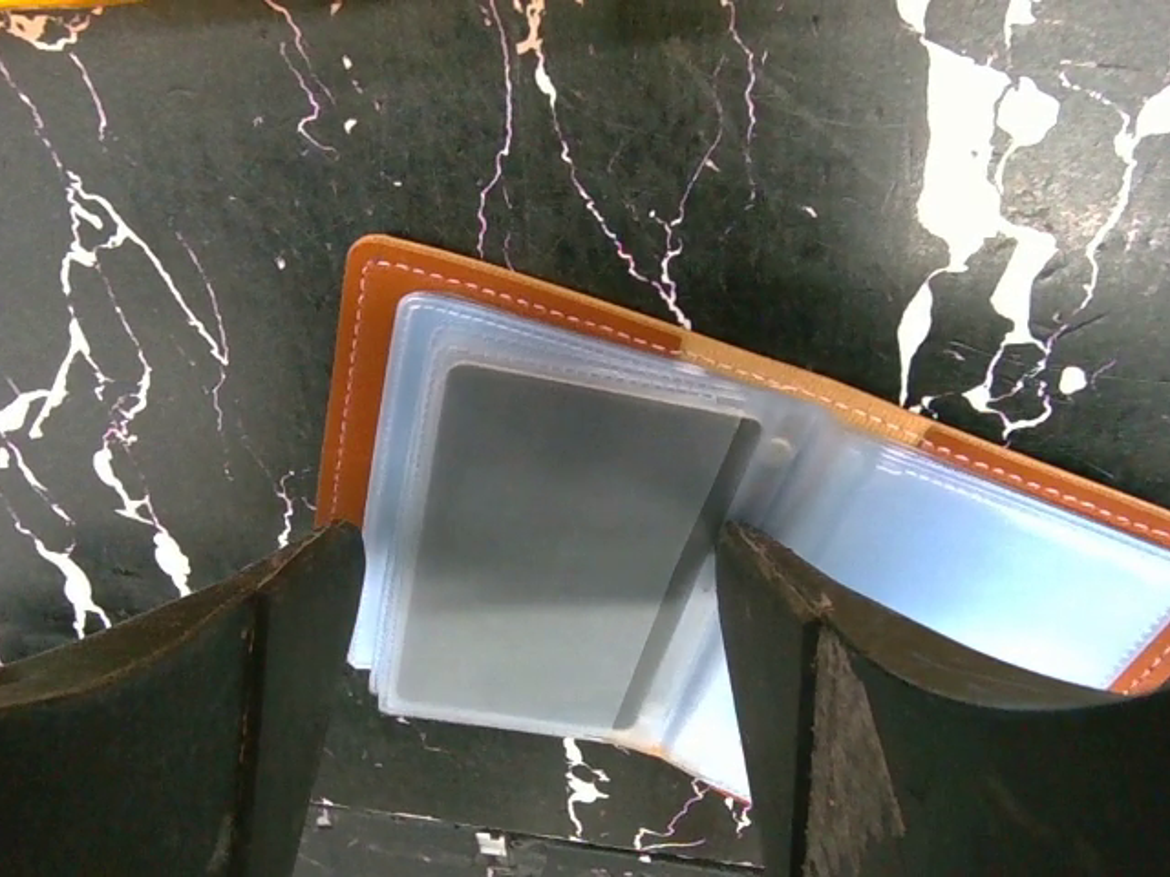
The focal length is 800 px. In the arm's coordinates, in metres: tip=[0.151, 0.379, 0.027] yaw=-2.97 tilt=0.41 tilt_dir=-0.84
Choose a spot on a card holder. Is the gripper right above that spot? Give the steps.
Card holder: pixel (560, 433)
Going straight down, the gripper lands at: (535, 536)
Gap right in the image ≈ 0.005 m
Gap up in the image ≈ 0.022 m
Image right, in the arm's axes = (cos(yaw), sin(yaw)) = (cos(-2.97), sin(-2.97)) = (-0.985, -0.171)
Image up, in the arm's axes = (-sin(yaw), cos(yaw)) = (0.171, -0.985)
Move = gap right × image right + gap up × image up = 0.005 × (-0.985, -0.171) + 0.022 × (0.171, -0.985) = (-0.001, -0.023) m
Goal = tip + move = (0.151, 0.379) + (-0.001, -0.023) = (0.150, 0.356) m
Length of the move = √((-0.001)² + (-0.023)²) = 0.023 m
Lined up (within 0.02 m)? 0.023 ≥ 0.02, so no
